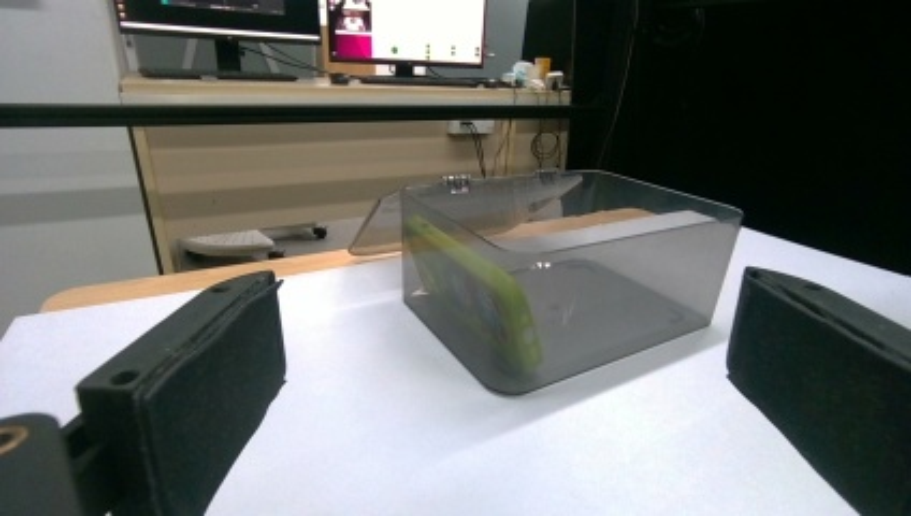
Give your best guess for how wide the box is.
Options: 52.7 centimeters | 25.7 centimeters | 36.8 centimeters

25.7 centimeters

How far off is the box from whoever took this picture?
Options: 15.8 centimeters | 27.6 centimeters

27.6 centimeters

